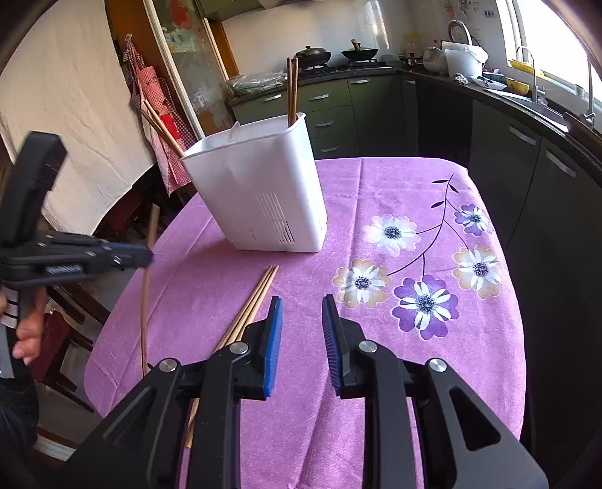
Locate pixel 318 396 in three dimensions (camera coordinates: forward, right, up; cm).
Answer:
(17.2, 1.7, -13.0)

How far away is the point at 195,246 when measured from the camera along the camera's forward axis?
1.211 feet

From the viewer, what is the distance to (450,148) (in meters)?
0.950

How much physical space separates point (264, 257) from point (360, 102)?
1621 mm

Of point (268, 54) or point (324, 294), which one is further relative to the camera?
point (268, 54)

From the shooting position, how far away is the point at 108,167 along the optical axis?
742 mm

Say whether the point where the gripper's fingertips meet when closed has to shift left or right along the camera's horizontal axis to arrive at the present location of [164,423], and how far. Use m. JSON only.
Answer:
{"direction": "left", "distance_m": 0.039}

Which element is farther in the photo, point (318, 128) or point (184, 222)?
point (318, 128)

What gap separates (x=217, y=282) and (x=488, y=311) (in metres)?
0.329

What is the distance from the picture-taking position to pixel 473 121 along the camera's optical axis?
652 millimetres

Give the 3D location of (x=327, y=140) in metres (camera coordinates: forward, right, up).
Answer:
(1.676, 0.221, 0.843)

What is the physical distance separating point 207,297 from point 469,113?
3.675 feet

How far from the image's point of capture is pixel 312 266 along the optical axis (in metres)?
0.277

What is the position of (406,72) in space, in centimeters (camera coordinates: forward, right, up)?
(106.7, 70.8, 115.3)

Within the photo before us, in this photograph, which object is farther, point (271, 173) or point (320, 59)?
point (320, 59)

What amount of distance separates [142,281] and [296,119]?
1.169ft

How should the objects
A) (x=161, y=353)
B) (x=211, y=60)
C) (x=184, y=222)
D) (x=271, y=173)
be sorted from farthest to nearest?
1. (x=211, y=60)
2. (x=184, y=222)
3. (x=161, y=353)
4. (x=271, y=173)

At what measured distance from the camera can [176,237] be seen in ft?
1.348

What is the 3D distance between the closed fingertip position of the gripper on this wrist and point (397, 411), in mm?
85

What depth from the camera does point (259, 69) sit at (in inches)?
63.57

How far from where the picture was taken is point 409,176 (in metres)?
0.354

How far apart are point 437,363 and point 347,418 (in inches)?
5.16

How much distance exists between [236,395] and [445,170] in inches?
17.42

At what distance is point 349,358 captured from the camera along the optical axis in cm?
7.7

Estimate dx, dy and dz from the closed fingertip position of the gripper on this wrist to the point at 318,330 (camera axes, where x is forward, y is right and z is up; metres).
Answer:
(0.089, 0.018, -0.045)

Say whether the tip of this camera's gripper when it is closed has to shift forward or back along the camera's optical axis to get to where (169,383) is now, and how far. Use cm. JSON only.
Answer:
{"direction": "back", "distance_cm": 7.2}

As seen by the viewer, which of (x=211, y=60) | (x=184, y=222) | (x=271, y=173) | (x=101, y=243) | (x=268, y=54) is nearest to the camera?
(x=101, y=243)
